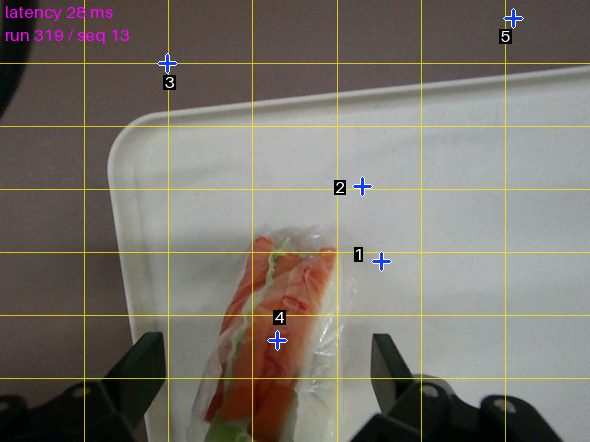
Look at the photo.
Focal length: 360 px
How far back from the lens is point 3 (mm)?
~217 millimetres

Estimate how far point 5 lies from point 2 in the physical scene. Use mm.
~132 millimetres

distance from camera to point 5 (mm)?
~210 millimetres

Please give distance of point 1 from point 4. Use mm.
~96 millimetres

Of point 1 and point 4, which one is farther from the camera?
point 1

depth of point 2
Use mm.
~218 millimetres

